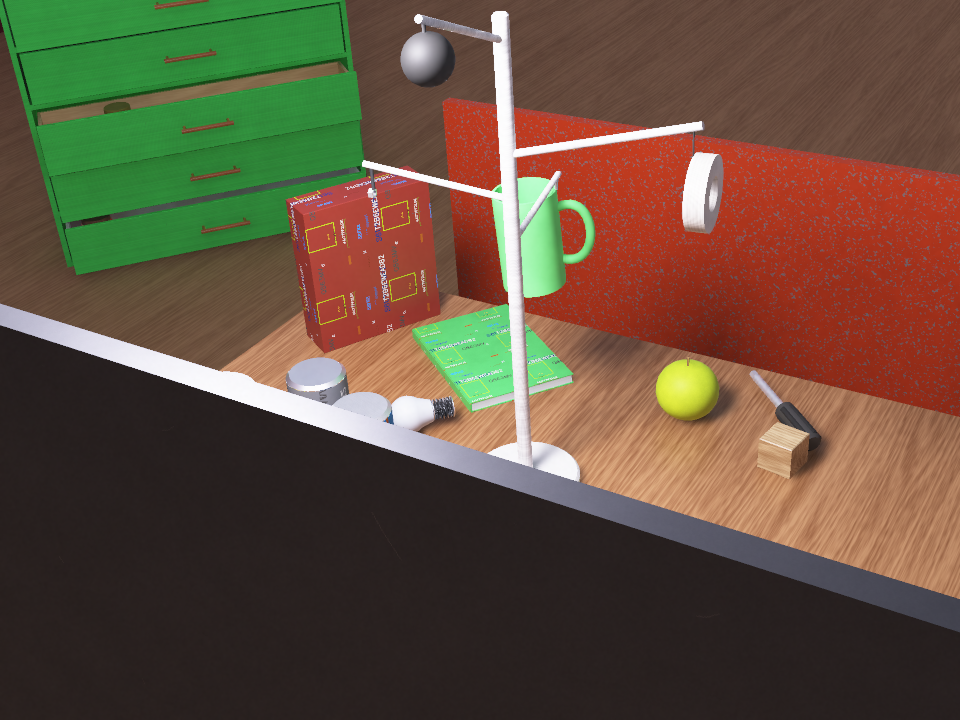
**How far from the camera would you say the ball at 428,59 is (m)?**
About 0.9 m

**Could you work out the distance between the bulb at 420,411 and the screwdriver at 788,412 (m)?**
About 0.4 m

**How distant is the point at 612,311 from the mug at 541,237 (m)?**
About 0.7 m

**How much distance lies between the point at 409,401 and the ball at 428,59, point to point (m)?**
About 0.6 m

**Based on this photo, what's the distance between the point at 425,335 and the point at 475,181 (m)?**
About 0.4 m

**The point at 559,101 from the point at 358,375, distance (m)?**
About 2.8 m

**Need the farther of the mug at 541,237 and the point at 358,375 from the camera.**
The point at 358,375

